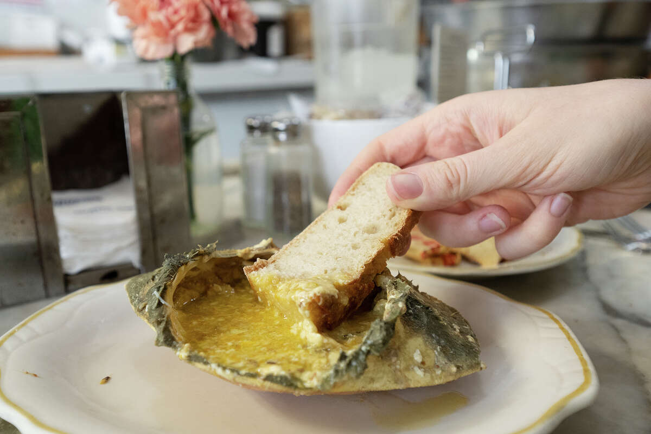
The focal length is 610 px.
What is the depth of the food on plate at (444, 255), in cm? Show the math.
Endpoints: (410, 245), (500, 257)
True size ≈ 5.9 cm
Size in the image = √((500 - 410)² + (257 - 245)²) = 91 px
Depth = focal length × true size / size in the image = 610 × 5.9 / 91 = 39.5 cm
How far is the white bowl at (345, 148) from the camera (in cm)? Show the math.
Endpoints: (324, 197), (406, 118)
True size ≈ 9.2 cm
Size in the image = √((406 - 324)² + (197 - 118)²) = 114 px
Depth = focal length × true size / size in the image = 610 × 9.2 / 114 = 49.2 cm
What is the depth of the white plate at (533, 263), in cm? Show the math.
Endpoints: (389, 267), (581, 234)
True size ≈ 12.0 cm
Size in the image = √((581 - 389)² + (267 - 234)²) = 195 px
Depth = focal length × true size / size in the image = 610 × 12.0 / 195 = 37.5 cm
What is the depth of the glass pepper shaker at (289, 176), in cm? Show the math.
Endpoints: (289, 116), (289, 236)
True size ≈ 9.5 cm
Size in the image = 236 - 116 = 120 px
Depth = focal length × true size / size in the image = 610 × 9.5 / 120 = 48.3 cm
